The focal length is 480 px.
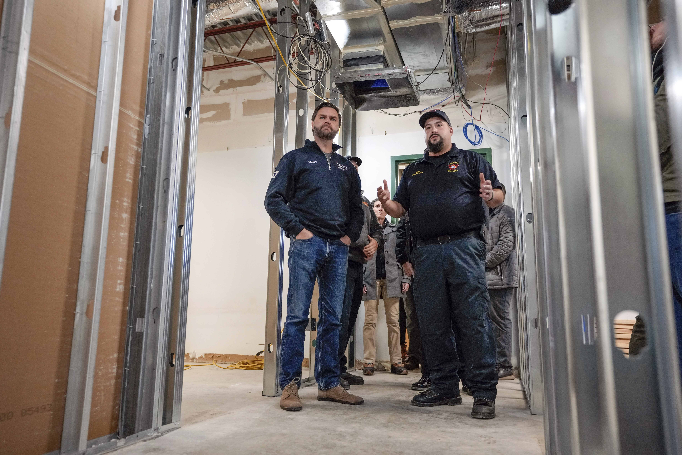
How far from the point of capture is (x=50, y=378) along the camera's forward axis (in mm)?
1623

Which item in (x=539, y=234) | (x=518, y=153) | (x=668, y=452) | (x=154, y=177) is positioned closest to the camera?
(x=668, y=452)

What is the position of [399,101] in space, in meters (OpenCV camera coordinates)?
(0.51, -1.10, 4.16)

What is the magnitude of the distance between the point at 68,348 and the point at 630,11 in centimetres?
187

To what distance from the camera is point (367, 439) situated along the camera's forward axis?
1950mm

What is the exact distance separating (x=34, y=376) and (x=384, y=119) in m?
4.22

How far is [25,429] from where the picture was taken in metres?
1.52

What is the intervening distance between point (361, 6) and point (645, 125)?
299 centimetres

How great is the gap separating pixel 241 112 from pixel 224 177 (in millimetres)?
835

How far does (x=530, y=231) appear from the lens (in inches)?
103

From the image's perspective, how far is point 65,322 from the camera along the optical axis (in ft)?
5.52

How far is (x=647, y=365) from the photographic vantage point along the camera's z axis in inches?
23.8

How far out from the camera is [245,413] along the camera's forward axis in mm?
2439

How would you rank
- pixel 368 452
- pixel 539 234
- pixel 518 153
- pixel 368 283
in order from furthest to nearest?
pixel 368 283
pixel 518 153
pixel 368 452
pixel 539 234

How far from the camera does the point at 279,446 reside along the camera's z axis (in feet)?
5.99

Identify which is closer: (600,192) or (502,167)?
(600,192)

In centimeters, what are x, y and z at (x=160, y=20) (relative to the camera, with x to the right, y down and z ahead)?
(-84, -96, 220)

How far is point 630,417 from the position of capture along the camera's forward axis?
0.61m

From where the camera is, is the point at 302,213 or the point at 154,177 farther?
the point at 302,213

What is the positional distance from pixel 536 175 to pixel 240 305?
4.31 meters

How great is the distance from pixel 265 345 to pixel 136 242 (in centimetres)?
135

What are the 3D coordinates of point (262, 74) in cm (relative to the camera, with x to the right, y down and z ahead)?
(-96, -186, 580)

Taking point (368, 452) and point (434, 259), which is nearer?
point (368, 452)
